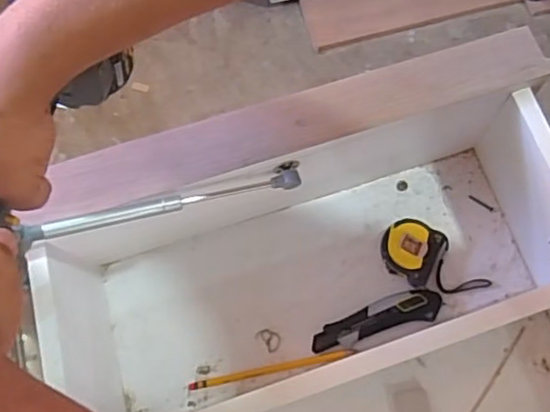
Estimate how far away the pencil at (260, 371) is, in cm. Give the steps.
Edge pixels: (186, 387), (353, 353)
Actual size across the line of sight ≈ 19.2 cm
Size in pixels = √((353 − 186)² + (387 − 353)²) = 170 px
Focal length ≈ 600 px
Depth = focal length × actual size ÷ size in pixels = 600 × 19.2 ÷ 170 = 67.8 cm
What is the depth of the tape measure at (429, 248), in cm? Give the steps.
Edge pixels: (392, 223), (484, 289)
Actual size across the line of sight ≈ 13.3 cm
Size in pixels = √((484 − 392)² + (289 − 223)²) = 113 px
Depth = focal length × actual size ÷ size in pixels = 600 × 13.3 ÷ 113 = 70.6 cm
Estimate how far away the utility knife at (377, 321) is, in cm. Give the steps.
Edge pixels: (312, 338), (442, 299)
Actual size across the line of sight ≈ 15.6 cm
Size in pixels = √((442 − 312)² + (338 − 299)²) = 136 px
Depth = focal length × actual size ÷ size in pixels = 600 × 15.6 ÷ 136 = 68.8 cm
